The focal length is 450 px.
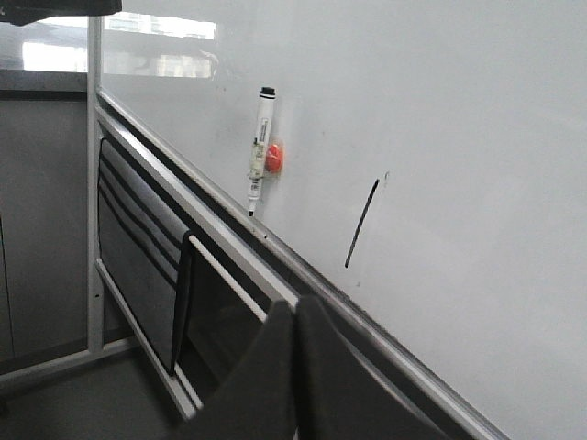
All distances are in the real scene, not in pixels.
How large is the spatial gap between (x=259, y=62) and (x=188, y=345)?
479 mm

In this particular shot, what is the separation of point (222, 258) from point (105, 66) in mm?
482

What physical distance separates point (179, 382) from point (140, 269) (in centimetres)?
21.2

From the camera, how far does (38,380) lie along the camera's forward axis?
1219 mm

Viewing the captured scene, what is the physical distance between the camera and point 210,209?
1.977 feet

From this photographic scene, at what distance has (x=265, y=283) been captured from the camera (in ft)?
1.641

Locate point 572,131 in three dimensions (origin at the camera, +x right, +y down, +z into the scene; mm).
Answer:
(150, -43, 247)

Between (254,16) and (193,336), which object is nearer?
(254,16)

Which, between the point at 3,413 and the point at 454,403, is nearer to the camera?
the point at 454,403

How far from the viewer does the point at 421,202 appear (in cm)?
32.7

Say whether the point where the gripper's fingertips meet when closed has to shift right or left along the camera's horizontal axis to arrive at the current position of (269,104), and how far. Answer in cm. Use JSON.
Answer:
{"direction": "left", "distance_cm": 2.7}

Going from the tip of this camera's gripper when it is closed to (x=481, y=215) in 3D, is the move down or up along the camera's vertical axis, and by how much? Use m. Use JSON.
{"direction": "up", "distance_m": 0.028}

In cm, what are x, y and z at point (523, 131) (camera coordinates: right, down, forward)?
(13.3, -4.7, 26.7)

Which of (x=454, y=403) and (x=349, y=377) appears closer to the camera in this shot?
(x=349, y=377)

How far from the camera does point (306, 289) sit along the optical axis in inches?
17.59

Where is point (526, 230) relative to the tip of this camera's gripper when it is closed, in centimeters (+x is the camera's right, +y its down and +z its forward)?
(13.7, -2.0, 15.5)

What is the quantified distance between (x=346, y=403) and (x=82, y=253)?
115.7 centimetres

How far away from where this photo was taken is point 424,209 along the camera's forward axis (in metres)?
0.327

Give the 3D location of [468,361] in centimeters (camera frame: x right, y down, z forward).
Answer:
(11.9, 10.5, 31.4)

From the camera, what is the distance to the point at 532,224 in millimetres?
269

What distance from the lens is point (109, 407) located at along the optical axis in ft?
3.997

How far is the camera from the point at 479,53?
0.282 metres

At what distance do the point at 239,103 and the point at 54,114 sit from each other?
59.5 centimetres

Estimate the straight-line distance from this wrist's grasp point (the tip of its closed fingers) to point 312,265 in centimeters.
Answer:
32.0

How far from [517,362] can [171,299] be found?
559 mm

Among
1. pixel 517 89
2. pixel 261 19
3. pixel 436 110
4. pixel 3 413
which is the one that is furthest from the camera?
pixel 3 413

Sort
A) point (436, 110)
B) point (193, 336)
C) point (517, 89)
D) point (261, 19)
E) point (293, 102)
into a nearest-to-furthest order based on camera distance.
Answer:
point (517, 89) → point (436, 110) → point (293, 102) → point (261, 19) → point (193, 336)
